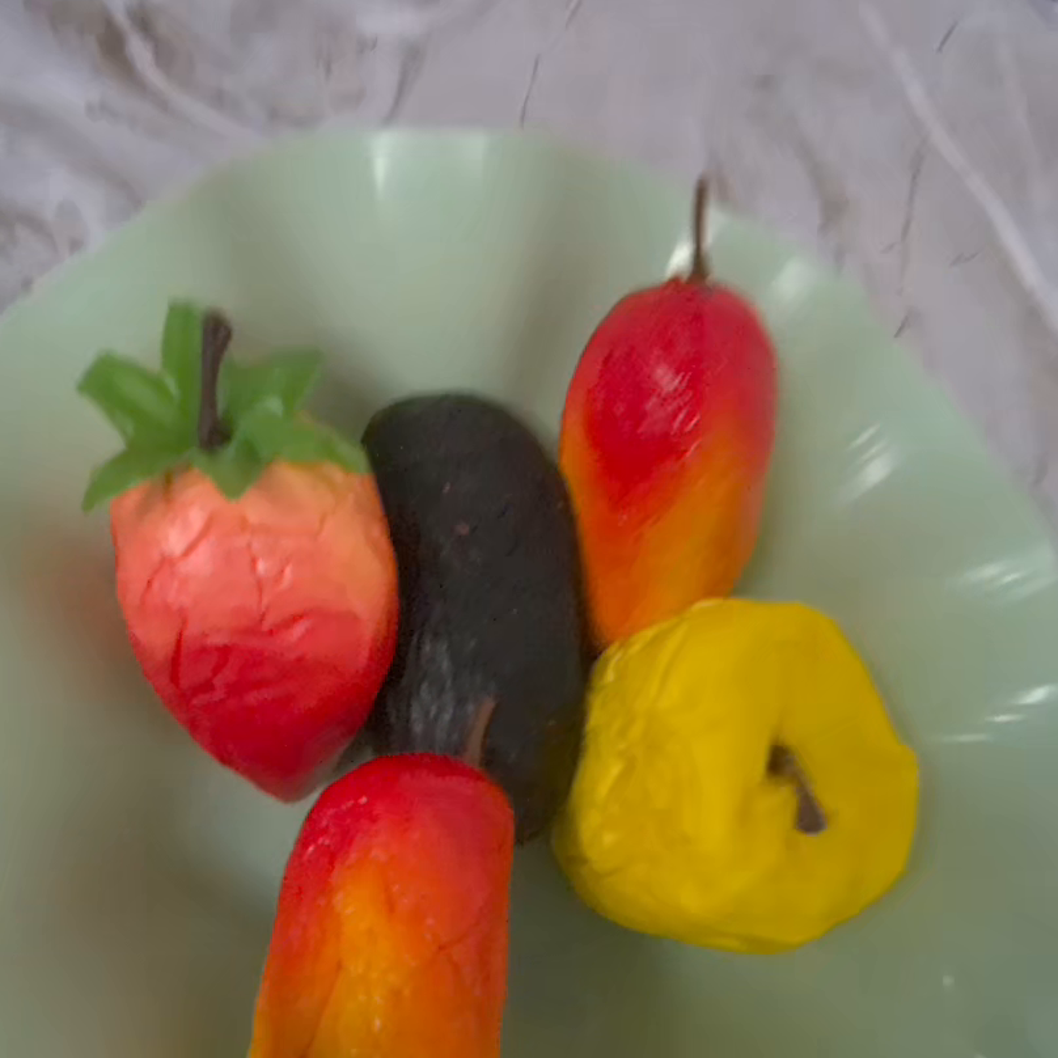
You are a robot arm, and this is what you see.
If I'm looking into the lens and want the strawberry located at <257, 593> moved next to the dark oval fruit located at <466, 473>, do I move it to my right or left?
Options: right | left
left
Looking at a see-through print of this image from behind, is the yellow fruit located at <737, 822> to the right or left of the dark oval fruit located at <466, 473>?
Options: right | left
left
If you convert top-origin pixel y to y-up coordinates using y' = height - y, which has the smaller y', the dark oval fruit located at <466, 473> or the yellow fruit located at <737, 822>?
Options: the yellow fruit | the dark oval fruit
the yellow fruit
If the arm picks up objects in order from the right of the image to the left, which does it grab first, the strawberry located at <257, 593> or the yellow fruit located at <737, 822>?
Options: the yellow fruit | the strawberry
the yellow fruit
